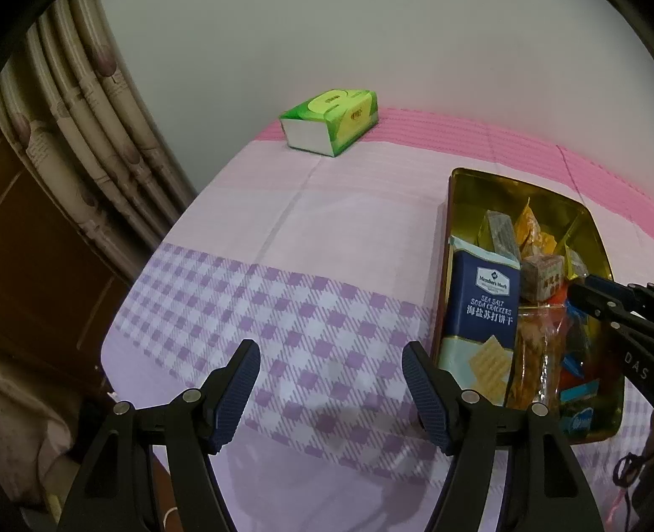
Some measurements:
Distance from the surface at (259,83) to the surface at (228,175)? about 27.9 cm
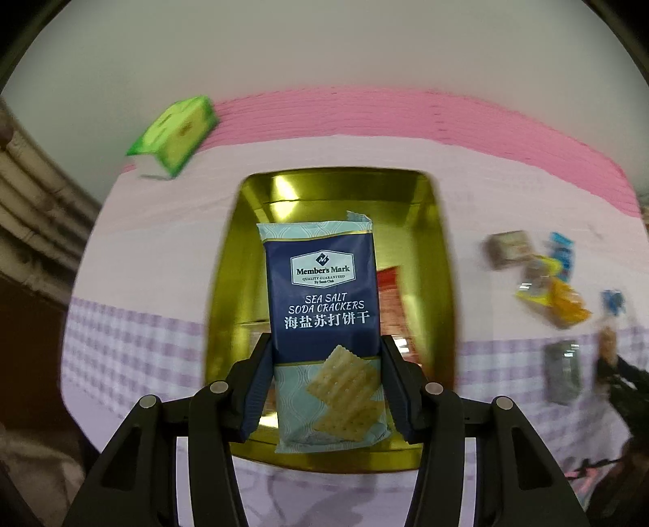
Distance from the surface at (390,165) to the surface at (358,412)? about 25.5 cm
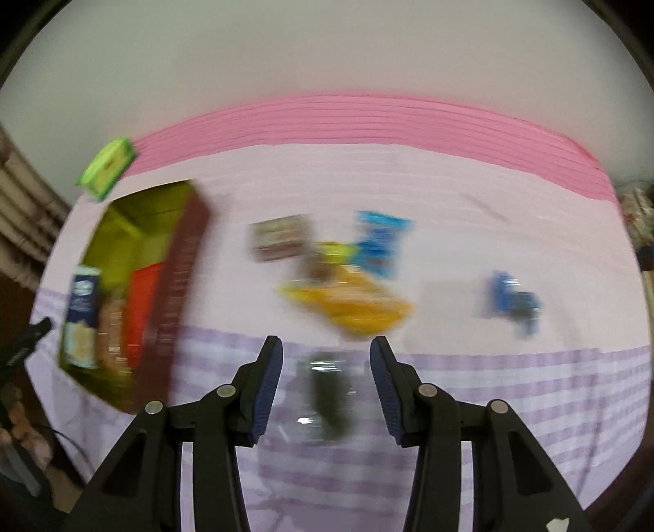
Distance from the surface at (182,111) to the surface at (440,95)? about 48.3 cm
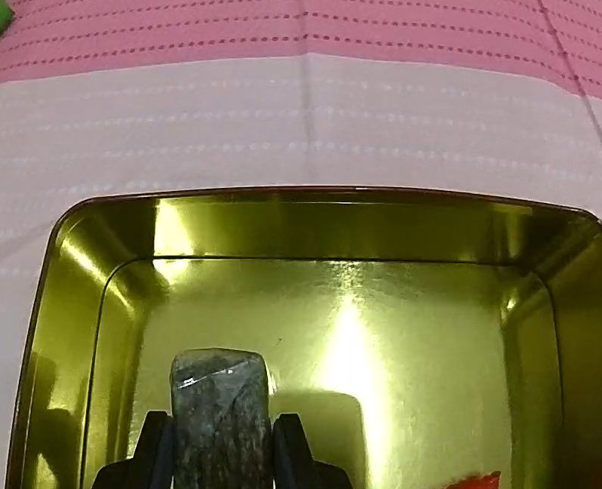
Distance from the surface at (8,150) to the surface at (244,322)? about 15.3 cm
